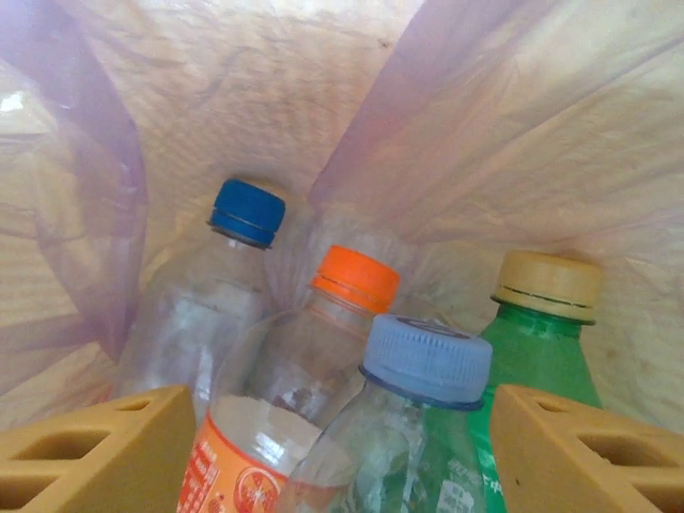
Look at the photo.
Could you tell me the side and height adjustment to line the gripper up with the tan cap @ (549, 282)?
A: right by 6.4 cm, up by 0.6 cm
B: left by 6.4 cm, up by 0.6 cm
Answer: A
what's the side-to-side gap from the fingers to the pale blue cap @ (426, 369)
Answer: right by 2.0 cm
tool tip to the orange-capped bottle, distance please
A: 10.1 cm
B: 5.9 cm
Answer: B
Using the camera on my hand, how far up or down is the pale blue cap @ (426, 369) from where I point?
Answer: up by 0.4 cm
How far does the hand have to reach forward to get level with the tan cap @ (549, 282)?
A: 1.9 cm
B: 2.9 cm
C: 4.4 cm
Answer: C
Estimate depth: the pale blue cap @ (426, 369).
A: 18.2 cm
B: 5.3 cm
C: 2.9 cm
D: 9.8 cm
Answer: D
